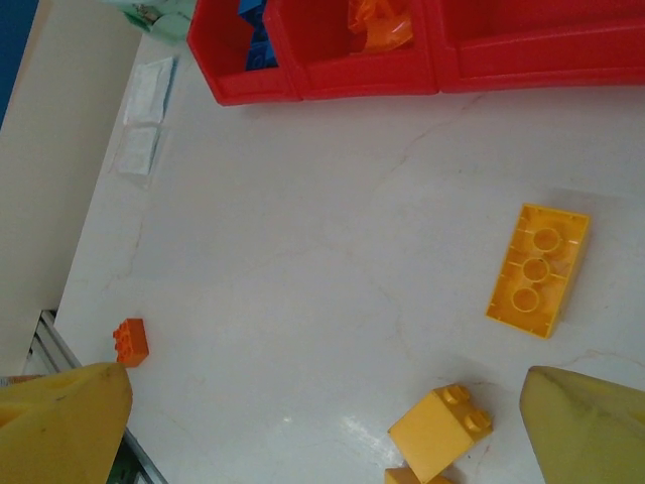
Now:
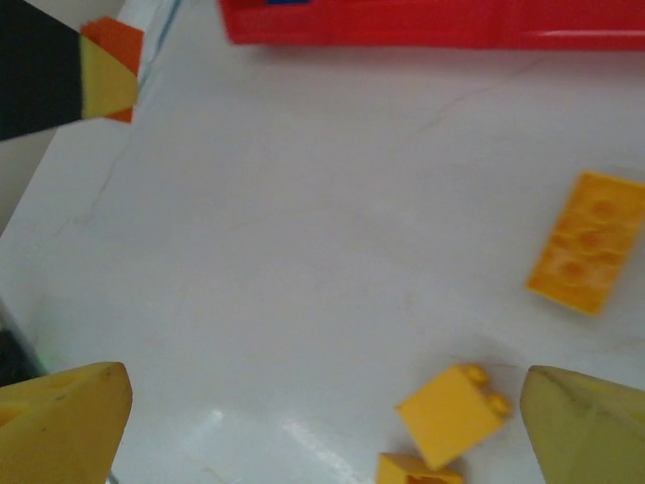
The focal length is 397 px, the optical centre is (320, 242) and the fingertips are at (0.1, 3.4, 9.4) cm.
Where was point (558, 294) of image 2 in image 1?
[515, 321]
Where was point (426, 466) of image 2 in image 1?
[419, 481]
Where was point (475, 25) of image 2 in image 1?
[418, 74]
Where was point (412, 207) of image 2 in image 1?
[391, 242]
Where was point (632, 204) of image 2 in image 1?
[569, 231]
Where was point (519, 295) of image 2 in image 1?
[484, 323]
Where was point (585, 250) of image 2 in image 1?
[533, 277]
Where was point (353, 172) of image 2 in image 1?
[339, 214]
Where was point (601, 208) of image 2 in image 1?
[542, 237]
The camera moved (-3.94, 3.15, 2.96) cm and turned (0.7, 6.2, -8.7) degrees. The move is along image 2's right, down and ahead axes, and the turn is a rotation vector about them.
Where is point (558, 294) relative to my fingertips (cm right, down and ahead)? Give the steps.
In image 1: (515, 321)
Lens distortion: small
Without the rotation = (515, 321) rotated by (-0.7, -6.2, 8.7) degrees = (451, 347)
Disparity in x = 451 − 558 = -107 px
Pixels from centre = 451 − 320 = 131 px
Depth = (focal length × move right − pixels from centre × move ahead) / disparity = (397 × (-3.94) − 131 × 2.96) / (-107) = (-1564.18 − 387.76) / (-107) = -1951.94 / (-107) = 18.2 cm
Right of the camera = (x − centre x) × depth / focal length = (558 − 320) × 18.2 / 397 = 10.9 cm
Down from the camera = (y − centre y) × depth / focal length = (294 − 242) × 18.2 / 397 = 2.4 cm
Offset = (right, down, depth) − fingertips = (10.9, 2.4, 18.2) − (0.1, 3.4, 9.4) = (10.8, -1.0, 8.8) cm
Between the fingers? no
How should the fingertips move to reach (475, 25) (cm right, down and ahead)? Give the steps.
In image 1: (418, 74)
Lens distortion: small
Without the rotation = (418, 74) rotated by (-0.7, -6.2, 8.7) degrees = (396, 97)
Disparity in x = 396 − 475 = -79 px
Pixels from centre = 396 − 320 = 76 px
Depth = (focal length × move right − pixels from centre × move ahead) / disparity = (397 × (-3.94) − 76 × 2.96) / (-79) = (-1564.18 − 224.96) / (-79) = -1789.14 / (-79) = 22.6 cm
Right of the camera ≈ 8.9 cm
Down from the camera ≈ -12.5 cm
Offset = (right, down, depth) − fingertips = (8.9, -12.5, 22.6) − (0.1, 3.4, 9.4) = (8.8, -15.9, 13.2) cm
Between the fingers? no
